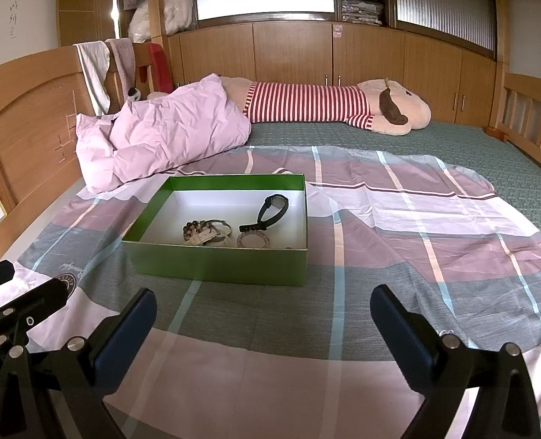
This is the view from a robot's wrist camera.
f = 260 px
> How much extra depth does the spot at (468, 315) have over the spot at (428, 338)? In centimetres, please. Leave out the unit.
20.4
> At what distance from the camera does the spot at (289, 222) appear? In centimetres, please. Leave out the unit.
47.5
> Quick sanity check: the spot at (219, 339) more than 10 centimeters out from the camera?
yes
